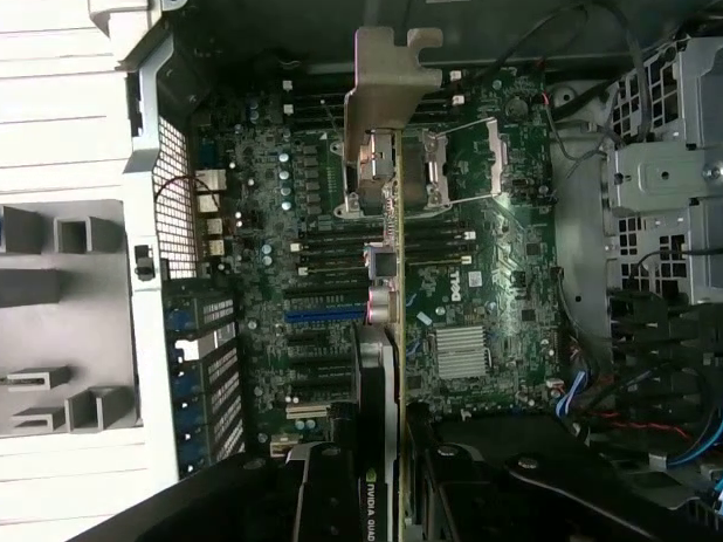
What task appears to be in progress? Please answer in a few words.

Installing or removing a computer component

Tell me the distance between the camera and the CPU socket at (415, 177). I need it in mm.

405 millimetres

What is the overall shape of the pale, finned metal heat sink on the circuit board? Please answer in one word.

Square

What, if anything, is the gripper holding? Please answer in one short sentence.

The gripper is holding an NVIDIA graphics card.

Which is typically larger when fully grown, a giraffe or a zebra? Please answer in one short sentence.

A fully grown giraffe is typically larger than a zebra.

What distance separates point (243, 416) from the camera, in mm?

397 millimetres

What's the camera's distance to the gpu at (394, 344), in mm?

150 millimetres

